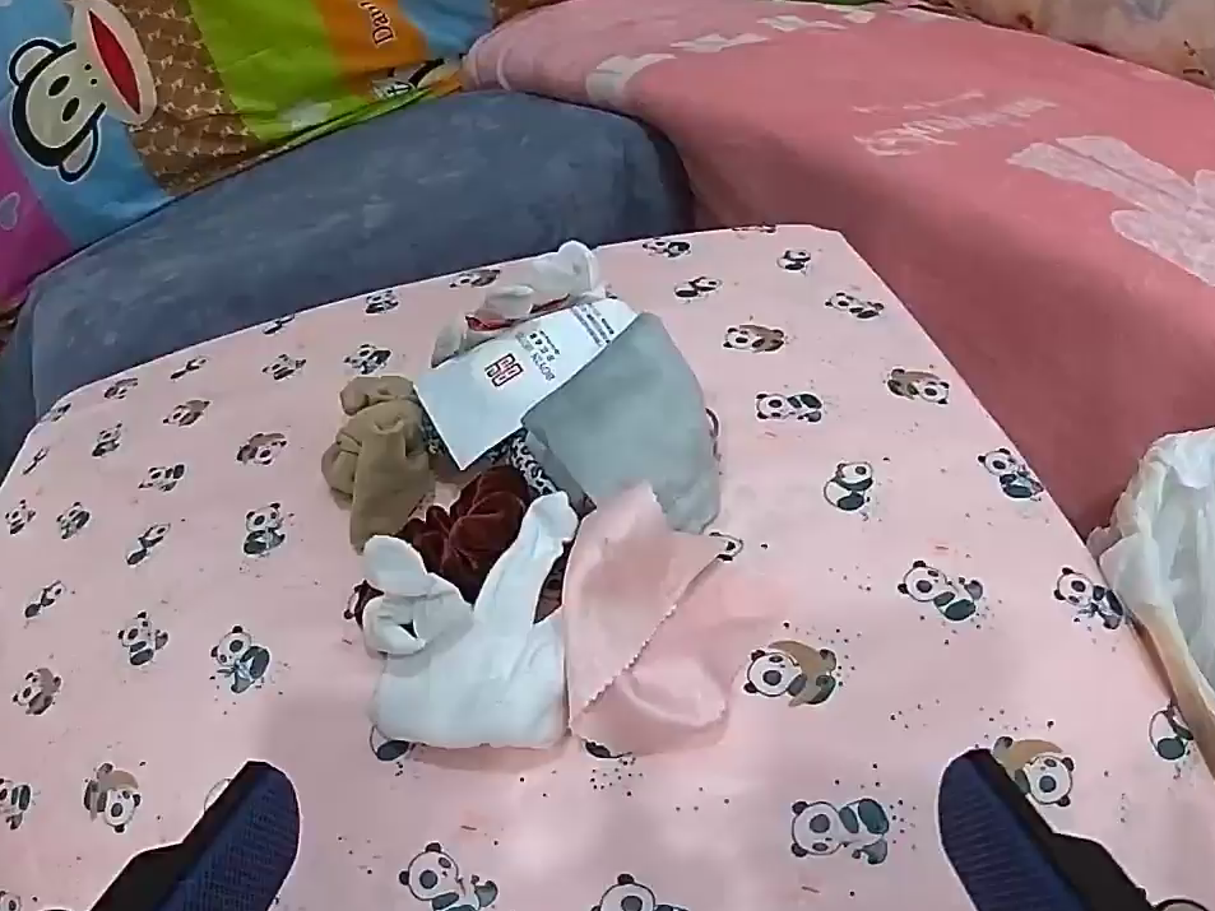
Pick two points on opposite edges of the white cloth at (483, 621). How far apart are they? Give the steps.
True size ≈ 7.5 cm
Endpoints: (361, 621), (559, 621)
Size in pixels = 559 − 361 = 198 px
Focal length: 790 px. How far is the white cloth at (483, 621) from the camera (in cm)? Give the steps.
Depth = focal length × true size ÷ size in pixels = 790 × 7.5 ÷ 198 = 29.9 cm
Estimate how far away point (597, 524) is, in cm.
28.5
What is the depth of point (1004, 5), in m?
0.896
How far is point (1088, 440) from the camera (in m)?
0.480
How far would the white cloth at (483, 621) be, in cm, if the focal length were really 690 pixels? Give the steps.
Depth = focal length × true size ÷ size in pixels = 690 × 7.5 ÷ 198 = 26.1 cm
